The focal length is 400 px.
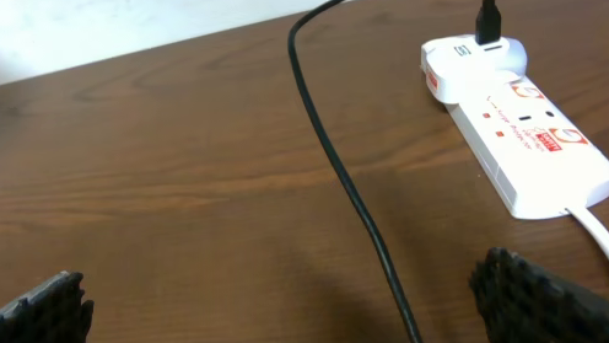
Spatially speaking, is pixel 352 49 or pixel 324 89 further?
pixel 352 49

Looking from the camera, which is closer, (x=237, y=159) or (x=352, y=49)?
(x=237, y=159)

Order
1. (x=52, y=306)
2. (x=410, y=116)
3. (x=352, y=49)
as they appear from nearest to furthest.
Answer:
(x=52, y=306) < (x=410, y=116) < (x=352, y=49)

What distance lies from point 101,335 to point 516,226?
0.282 meters

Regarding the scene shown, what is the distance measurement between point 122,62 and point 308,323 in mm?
507

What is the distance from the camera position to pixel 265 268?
27.8 cm

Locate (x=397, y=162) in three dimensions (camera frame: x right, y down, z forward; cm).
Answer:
(7.3, -0.7, 32.9)

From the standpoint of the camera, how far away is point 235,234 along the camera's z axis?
0.305 m

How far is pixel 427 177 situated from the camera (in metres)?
0.311

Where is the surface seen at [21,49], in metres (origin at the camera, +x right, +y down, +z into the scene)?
(-0.448, -0.192, 0.578)

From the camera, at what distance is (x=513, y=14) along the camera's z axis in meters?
0.459

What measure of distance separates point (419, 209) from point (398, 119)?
4.10 inches

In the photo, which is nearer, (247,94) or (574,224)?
(574,224)

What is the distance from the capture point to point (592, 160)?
266 mm

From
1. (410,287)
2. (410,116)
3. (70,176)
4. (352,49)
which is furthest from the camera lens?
(352,49)

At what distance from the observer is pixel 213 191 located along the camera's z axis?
343 mm

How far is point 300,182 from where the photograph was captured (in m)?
0.332

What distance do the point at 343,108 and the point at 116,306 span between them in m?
0.260

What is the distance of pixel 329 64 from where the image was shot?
17.92 inches

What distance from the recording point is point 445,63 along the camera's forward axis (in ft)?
1.048

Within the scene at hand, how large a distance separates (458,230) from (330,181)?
0.330 feet

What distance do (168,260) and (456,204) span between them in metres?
0.213

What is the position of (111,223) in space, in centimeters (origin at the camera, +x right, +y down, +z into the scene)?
(-17.0, 4.5, 33.7)
